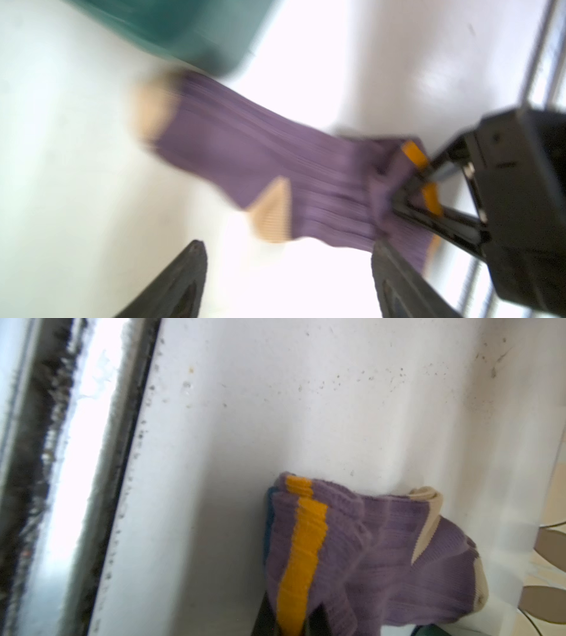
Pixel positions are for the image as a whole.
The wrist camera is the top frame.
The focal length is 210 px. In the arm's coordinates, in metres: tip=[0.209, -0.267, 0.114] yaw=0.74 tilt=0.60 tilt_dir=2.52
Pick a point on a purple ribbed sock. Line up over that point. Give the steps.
Purple ribbed sock: at (250, 152)
Spot straight below the gripper: (303, 207)
Gap right in the image ≈ -0.046 m
Gap up in the image ≈ 0.043 m
Image right, in the arm's axes = (cos(yaw), sin(yaw)) = (cos(0.74), sin(0.74)) = (0.738, 0.674)
Image up, in the arm's axes = (-sin(yaw), cos(yaw)) = (-0.674, 0.738)
Move = gap right × image right + gap up × image up = -0.046 × (0.738, 0.674) + 0.043 × (-0.674, 0.738) = (-0.063, 0.001) m
New position = tip + move = (0.209, -0.267) + (-0.063, 0.001) = (0.146, -0.266) m
Length of the move = √((-0.063)² + 0.001²) = 0.063 m
Already lined up (within 0.02 m)? 0.063 ≥ 0.02, so no
